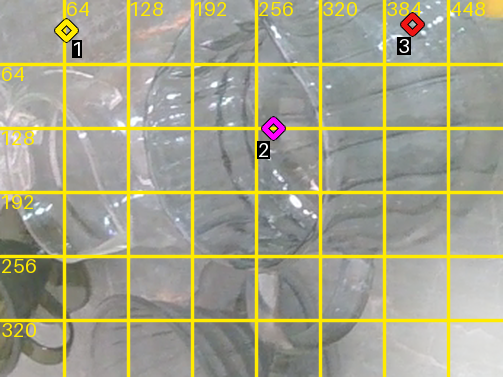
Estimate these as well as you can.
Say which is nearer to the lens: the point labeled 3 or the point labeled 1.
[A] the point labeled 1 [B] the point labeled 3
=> [B]
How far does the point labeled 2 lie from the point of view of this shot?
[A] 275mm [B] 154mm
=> [A]
